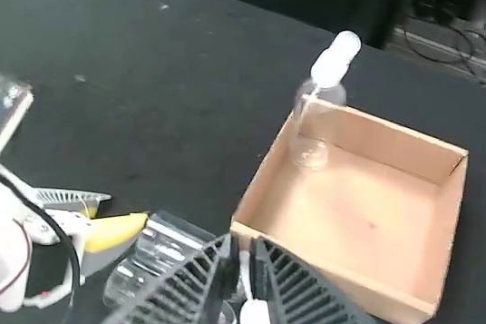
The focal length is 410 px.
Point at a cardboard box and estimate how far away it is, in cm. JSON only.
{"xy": [371, 219], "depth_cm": 38.2}
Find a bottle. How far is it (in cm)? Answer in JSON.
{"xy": [308, 149], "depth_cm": 39.9}
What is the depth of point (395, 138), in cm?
38.6
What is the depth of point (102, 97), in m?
0.430
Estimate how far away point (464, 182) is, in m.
0.388
